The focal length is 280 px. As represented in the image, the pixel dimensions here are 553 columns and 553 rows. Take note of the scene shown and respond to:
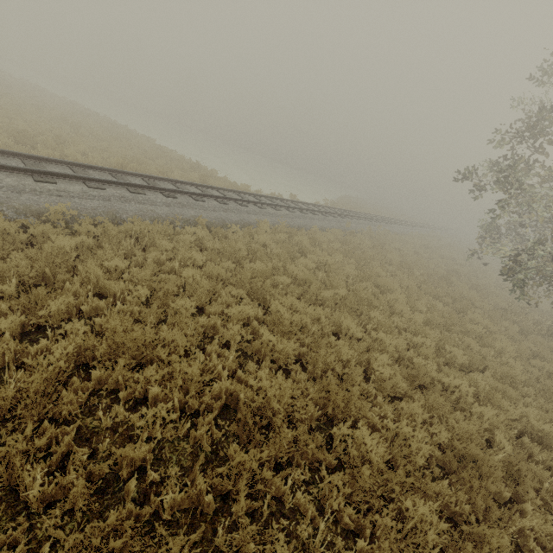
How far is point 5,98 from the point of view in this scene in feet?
56.6

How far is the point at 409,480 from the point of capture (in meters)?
3.47

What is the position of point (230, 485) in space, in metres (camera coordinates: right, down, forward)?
(-0.50, 2.27, 3.01)

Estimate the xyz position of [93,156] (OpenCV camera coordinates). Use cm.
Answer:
(-857, -561, 1296)

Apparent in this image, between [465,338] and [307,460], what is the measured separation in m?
7.47

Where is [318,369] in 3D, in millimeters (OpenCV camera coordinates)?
(812, 1799, 5355)

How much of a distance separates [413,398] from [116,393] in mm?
5396

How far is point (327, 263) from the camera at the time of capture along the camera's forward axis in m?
10.7

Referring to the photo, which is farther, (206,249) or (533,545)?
(206,249)

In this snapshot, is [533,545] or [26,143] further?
[26,143]

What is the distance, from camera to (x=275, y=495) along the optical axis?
336 cm

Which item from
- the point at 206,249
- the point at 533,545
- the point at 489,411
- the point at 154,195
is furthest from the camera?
the point at 154,195

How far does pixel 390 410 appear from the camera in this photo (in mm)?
4863

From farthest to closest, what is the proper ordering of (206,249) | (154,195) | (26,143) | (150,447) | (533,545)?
(26,143)
(154,195)
(206,249)
(533,545)
(150,447)

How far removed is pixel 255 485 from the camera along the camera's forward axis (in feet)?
10.3

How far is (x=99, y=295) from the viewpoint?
5426 mm

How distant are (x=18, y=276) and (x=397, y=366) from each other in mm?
7876

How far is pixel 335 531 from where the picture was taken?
325cm

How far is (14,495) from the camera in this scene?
2619 mm

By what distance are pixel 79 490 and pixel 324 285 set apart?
744 centimetres

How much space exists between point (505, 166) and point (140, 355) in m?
15.7

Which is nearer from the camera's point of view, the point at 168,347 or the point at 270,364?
the point at 168,347
